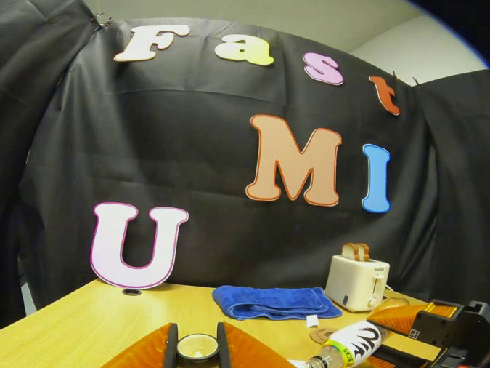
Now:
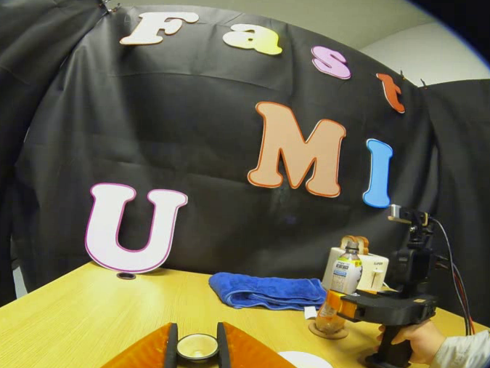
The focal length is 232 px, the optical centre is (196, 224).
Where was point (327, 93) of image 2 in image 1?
[321, 101]
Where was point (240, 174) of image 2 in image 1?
[239, 188]
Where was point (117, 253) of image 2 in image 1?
[122, 270]
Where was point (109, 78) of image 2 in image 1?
[106, 97]
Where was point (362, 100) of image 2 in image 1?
[356, 105]
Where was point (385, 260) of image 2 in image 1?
[386, 266]
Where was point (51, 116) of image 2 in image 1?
[51, 137]
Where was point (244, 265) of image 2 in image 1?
[247, 277]
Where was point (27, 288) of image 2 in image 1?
[36, 305]
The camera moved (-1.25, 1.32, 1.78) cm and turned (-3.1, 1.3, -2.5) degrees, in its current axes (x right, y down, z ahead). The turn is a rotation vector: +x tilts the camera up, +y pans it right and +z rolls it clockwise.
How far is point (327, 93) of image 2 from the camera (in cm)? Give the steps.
In image 1: (321, 101)
Lens distortion: too large to triangulate
Depth by eye ≈ 64.3 cm
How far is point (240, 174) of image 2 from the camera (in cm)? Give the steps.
In image 1: (239, 188)
Lens distortion: too large to triangulate
Depth by eye ≈ 68.4 cm
